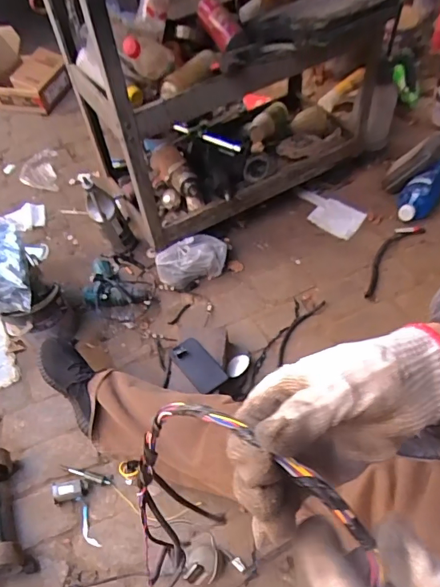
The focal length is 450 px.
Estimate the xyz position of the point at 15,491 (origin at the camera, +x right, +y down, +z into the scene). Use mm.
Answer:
(-442, 431, 883)

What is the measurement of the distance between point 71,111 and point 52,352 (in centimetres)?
105.5

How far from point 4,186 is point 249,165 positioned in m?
0.788

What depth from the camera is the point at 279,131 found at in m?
1.457

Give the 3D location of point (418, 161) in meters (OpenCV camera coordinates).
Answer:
(0.551, -0.335, 1.386)

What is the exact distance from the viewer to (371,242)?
134.4cm

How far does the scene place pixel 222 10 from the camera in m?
1.224

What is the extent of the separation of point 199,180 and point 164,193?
0.097m

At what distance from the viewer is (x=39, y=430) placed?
98.8 cm

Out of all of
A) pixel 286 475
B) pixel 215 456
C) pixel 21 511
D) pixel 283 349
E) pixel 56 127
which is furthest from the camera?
pixel 56 127

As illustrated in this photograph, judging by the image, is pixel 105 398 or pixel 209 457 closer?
pixel 209 457

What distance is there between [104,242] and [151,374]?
0.481m

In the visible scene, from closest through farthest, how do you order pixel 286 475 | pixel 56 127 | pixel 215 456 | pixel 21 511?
pixel 286 475
pixel 215 456
pixel 21 511
pixel 56 127

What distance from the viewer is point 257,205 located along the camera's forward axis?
1355mm

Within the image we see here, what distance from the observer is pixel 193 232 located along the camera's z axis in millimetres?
1301

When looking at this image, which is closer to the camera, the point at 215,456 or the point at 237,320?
the point at 215,456

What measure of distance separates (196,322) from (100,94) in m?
0.529

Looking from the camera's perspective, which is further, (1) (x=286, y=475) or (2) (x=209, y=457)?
(2) (x=209, y=457)

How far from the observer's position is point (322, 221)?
139.2cm

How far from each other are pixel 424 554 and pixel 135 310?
3.412 feet

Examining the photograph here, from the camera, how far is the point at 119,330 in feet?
3.808

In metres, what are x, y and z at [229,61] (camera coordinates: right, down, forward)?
(0.016, -0.457, 1.078)

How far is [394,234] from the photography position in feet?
4.400
